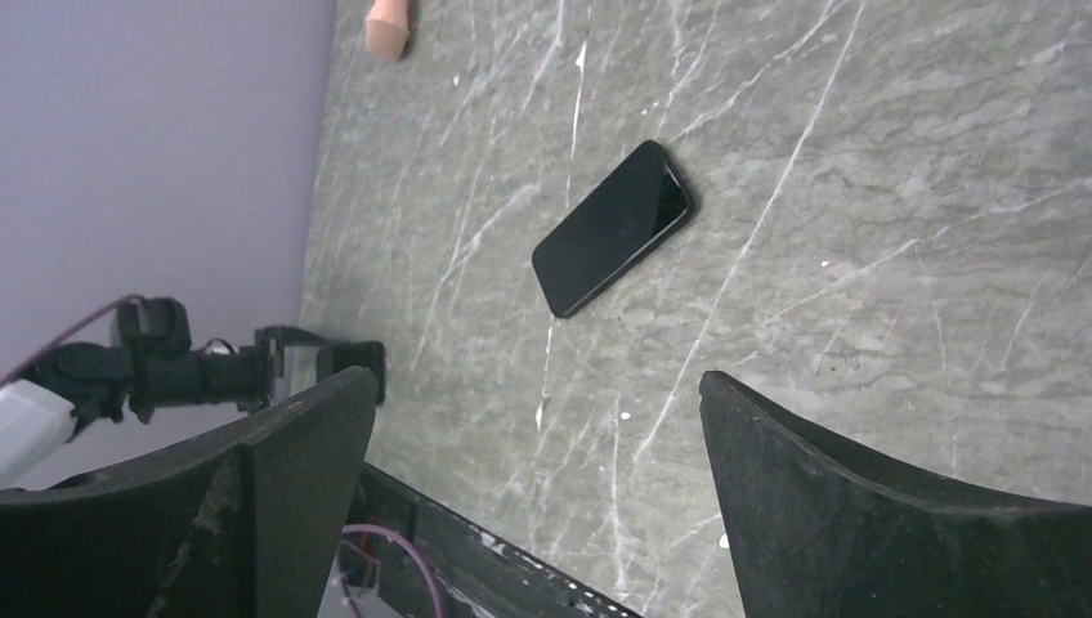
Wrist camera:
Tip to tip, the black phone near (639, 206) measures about 146 millimetres.
